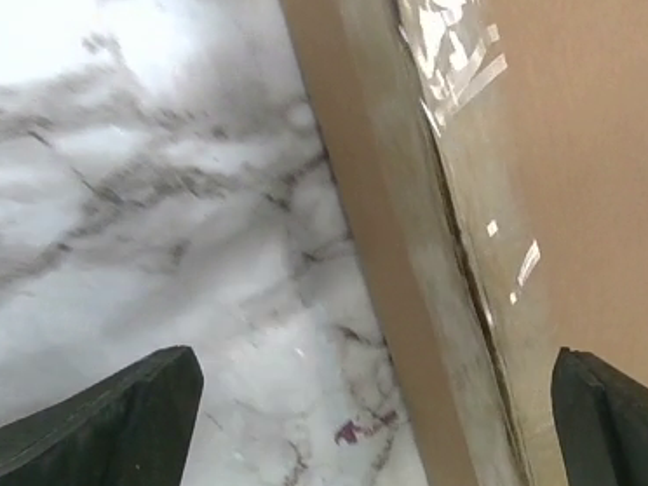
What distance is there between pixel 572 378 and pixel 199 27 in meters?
0.14

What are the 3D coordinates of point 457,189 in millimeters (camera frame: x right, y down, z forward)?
(33, -13, 166)

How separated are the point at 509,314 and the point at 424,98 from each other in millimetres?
62

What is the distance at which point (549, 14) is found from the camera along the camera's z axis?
0.17 m

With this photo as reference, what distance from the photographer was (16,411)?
186 mm

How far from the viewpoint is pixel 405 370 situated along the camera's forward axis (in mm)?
230

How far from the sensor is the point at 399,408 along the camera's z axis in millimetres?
242

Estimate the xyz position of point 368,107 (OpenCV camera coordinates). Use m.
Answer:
(0.012, -0.036, 0.183)

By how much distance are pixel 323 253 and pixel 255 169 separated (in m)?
0.04

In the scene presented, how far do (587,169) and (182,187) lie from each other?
4.52 inches

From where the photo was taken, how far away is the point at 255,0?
0.20m

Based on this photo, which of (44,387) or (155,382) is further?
(44,387)

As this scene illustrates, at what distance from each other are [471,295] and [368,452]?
0.09 metres

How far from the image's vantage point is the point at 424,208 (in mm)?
177

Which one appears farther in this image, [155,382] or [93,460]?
[155,382]

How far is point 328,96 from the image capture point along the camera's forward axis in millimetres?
202

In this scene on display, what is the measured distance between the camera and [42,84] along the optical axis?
182 millimetres

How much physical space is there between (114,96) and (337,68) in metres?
0.06

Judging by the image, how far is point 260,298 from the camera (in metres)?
0.21

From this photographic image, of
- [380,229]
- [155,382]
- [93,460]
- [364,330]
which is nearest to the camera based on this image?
[93,460]

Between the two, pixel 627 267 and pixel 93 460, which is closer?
pixel 93 460

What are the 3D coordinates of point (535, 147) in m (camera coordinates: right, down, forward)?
(0.056, -0.025, 0.177)

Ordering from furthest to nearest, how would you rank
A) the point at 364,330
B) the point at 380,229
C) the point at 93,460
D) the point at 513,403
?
the point at 364,330 > the point at 380,229 > the point at 513,403 > the point at 93,460
